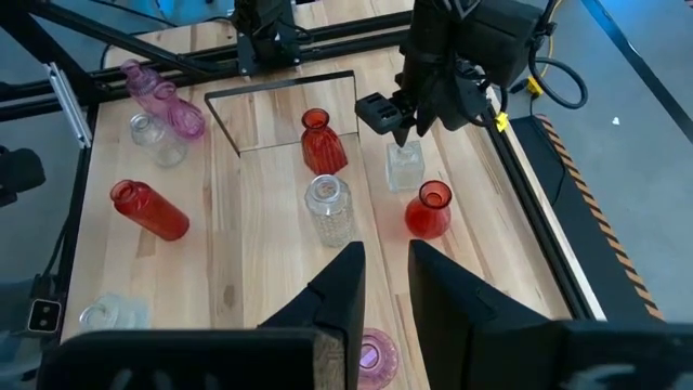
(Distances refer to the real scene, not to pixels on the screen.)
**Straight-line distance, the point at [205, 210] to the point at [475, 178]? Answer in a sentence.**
That's roughly 0.457 meters.

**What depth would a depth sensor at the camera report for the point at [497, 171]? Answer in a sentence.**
The depth is 0.591 meters.

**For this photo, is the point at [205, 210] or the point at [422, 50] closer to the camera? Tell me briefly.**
Should be the point at [422, 50].

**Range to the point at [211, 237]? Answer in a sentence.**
I'd say 0.567 meters.

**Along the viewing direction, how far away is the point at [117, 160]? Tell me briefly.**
Depth: 0.644 meters.

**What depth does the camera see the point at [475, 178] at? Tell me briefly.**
About 0.589 meters.

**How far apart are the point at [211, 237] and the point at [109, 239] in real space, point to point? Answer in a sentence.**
I get 0.173 meters.

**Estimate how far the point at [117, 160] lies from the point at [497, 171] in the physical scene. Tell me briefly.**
Looks like 0.681 meters.

